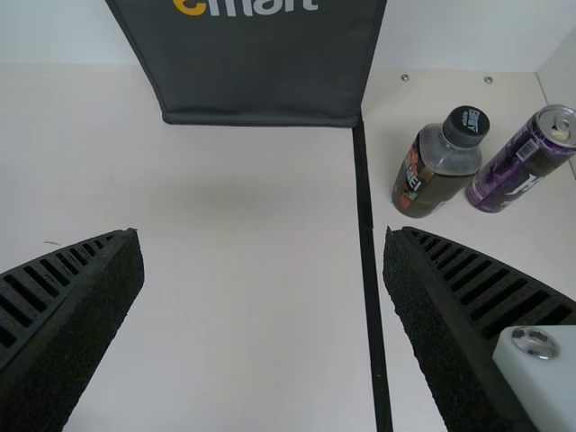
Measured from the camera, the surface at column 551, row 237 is 18.7 in away.
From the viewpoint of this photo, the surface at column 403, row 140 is 21.2 in away.
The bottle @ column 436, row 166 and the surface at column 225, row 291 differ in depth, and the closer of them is the bottle @ column 436, row 166.
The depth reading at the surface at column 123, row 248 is 3.9 in.
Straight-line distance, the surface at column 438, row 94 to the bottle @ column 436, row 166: 10.7 in.
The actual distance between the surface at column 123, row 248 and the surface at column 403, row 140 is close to 20.0 in.
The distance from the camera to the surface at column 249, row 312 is 16.7 in.
